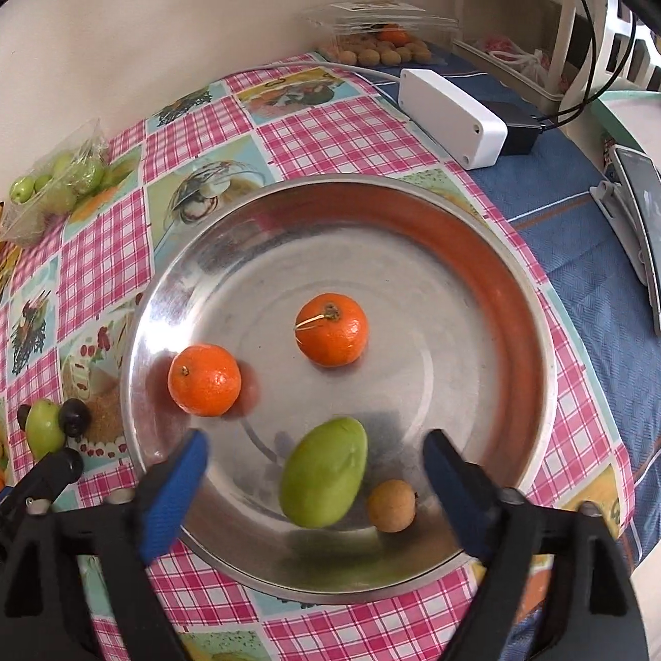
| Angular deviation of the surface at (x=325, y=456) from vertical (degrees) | 80 |
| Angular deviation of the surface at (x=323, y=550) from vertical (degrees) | 43 |
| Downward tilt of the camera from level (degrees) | 70 |
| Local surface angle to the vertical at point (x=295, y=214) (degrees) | 32 |
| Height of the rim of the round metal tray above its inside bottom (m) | 0.032 |
